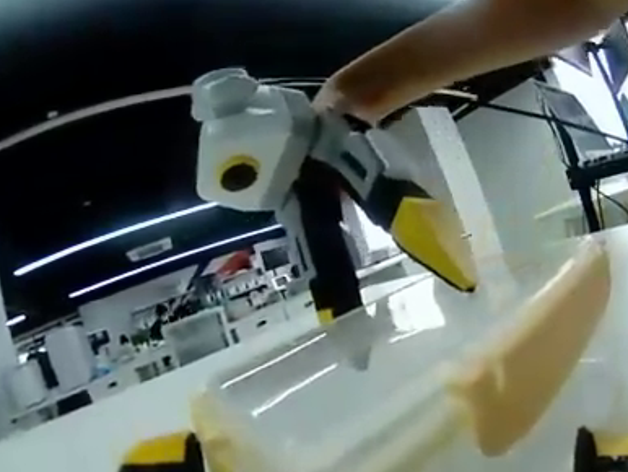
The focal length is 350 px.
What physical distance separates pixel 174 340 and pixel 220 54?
6.910ft

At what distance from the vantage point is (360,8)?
2.365 meters

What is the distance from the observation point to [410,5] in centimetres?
242.9

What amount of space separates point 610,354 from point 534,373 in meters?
0.134

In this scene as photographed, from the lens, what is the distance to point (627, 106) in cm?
88.2

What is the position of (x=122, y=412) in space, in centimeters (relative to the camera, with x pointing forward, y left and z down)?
(51.8, 38.7, 31.3)

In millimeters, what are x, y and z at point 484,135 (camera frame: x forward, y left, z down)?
(4717, -2561, -1638)

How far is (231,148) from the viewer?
19.6 cm

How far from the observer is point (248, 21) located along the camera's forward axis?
2.162 m

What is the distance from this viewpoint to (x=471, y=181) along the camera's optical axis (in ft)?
13.238

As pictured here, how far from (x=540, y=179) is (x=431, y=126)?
175.4 cm

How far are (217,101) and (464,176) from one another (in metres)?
4.346

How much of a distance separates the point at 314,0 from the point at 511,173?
3.800 meters

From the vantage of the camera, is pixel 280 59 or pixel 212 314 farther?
pixel 280 59

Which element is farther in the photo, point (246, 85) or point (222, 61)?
point (222, 61)

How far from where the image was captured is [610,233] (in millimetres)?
438

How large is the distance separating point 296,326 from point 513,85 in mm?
4950

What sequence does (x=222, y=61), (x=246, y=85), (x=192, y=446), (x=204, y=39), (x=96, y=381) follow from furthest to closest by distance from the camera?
(x=222, y=61) → (x=204, y=39) → (x=96, y=381) → (x=246, y=85) → (x=192, y=446)

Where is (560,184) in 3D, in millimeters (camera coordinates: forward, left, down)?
(3723, -3260, -801)

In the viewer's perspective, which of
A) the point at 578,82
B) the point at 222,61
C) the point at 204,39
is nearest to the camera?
the point at 204,39

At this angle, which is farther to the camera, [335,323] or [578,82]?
[578,82]

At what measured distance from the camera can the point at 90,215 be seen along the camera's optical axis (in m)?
3.599

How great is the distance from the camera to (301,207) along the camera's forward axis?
230 millimetres
